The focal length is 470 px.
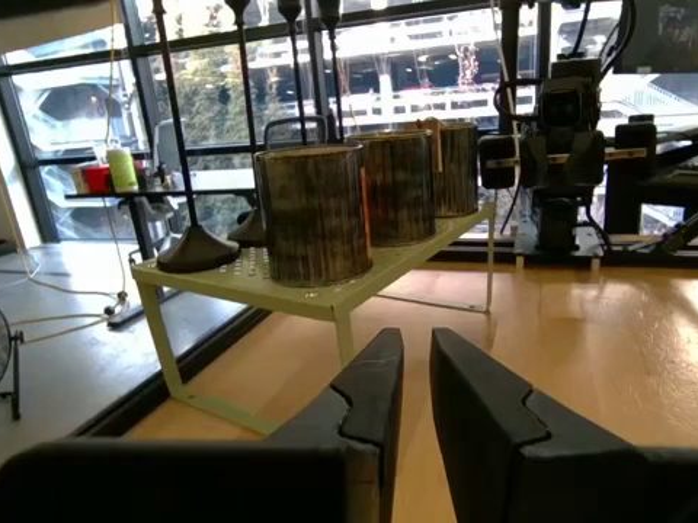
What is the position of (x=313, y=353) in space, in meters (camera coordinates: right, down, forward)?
(-0.038, 0.100, 0.514)

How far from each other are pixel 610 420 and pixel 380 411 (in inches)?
14.66

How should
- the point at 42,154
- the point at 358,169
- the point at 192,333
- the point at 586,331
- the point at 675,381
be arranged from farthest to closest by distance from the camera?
the point at 42,154 > the point at 192,333 > the point at 586,331 > the point at 675,381 > the point at 358,169

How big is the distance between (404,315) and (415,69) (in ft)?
9.506

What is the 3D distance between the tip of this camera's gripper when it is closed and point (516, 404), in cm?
4.3

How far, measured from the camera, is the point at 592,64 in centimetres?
55.3

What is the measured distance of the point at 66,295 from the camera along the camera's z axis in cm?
330.5

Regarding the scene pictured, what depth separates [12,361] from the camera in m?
2.147

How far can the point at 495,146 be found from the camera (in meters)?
0.548

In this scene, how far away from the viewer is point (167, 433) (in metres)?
0.402

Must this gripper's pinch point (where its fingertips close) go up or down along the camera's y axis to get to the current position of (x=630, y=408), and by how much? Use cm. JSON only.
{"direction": "down", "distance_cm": 10.0}

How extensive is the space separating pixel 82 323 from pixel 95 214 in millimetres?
1606

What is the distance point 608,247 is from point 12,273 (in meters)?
4.491

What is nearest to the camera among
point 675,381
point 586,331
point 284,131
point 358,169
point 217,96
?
point 358,169

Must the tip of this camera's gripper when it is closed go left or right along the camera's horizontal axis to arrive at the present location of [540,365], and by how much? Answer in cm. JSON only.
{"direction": "right", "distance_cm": 17.0}

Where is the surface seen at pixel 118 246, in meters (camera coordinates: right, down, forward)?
(-1.903, -0.125, 3.967)

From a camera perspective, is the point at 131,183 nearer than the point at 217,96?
Yes

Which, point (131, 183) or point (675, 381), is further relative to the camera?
point (131, 183)

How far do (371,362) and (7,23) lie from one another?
4.808m

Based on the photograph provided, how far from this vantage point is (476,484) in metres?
0.071

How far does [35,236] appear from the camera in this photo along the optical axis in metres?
4.343

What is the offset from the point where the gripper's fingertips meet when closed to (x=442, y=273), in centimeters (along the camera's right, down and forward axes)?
(12.9, -0.1, 60.6)

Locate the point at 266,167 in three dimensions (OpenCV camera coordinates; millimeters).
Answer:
(-52, -60, 304)

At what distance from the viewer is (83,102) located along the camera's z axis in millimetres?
3819

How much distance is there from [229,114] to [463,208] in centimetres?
346.5

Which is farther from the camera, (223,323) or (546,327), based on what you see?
(223,323)

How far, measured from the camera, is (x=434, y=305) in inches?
23.80
